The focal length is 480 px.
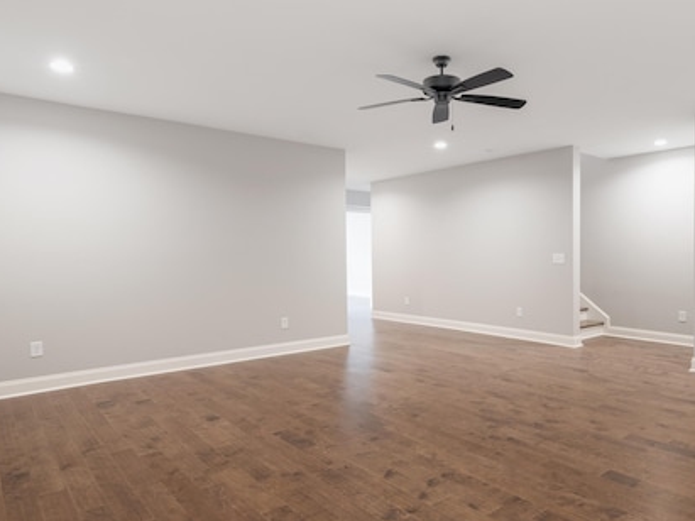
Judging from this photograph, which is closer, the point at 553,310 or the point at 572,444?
the point at 572,444

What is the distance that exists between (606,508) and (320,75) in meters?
3.54

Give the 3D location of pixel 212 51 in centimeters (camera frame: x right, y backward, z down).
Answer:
(-94, -358, -149)

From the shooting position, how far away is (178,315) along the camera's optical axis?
5.53 m

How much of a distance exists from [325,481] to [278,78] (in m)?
3.08

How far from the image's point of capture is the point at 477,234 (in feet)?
24.2

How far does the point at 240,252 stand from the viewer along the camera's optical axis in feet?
19.5

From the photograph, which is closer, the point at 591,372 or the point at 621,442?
the point at 621,442

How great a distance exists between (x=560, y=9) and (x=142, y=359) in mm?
4948

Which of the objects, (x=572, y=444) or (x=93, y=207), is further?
(x=93, y=207)

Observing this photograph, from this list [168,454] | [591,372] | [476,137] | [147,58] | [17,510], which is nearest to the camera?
[17,510]

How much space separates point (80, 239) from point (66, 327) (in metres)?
0.85

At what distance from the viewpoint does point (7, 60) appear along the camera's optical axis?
3.91 meters

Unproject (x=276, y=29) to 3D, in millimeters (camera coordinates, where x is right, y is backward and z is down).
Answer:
(-437, -3182, -1488)

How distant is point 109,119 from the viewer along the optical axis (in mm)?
5166

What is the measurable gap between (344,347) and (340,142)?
270cm

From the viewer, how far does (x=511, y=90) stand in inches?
162

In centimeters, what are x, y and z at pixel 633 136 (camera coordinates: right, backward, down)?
(354, -551, -154)

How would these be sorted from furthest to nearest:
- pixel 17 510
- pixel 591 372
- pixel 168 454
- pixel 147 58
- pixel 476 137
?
pixel 476 137 → pixel 591 372 → pixel 147 58 → pixel 168 454 → pixel 17 510

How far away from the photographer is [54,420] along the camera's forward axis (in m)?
4.00

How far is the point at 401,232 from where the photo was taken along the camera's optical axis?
8716mm

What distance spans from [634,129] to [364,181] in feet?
17.3

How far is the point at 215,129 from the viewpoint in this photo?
5773 millimetres
